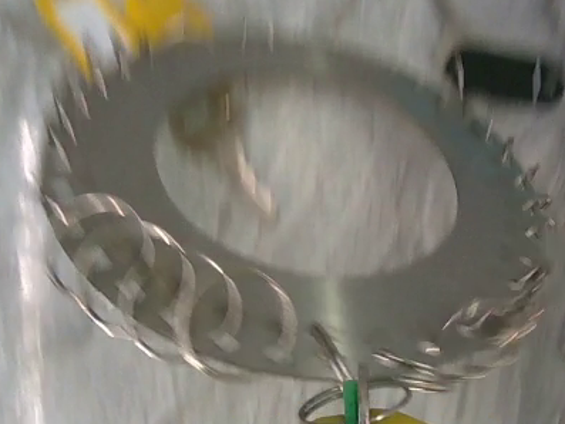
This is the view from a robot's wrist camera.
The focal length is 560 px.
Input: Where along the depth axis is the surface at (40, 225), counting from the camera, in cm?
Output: Roughly 19.4 cm from the viewpoint.
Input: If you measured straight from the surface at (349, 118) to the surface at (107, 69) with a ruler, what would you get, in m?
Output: I'd say 0.084 m.
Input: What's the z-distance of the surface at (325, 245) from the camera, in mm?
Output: Somewhere near 194 mm.
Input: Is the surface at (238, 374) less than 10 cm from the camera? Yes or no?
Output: no
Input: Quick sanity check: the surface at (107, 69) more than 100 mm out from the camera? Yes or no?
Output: yes
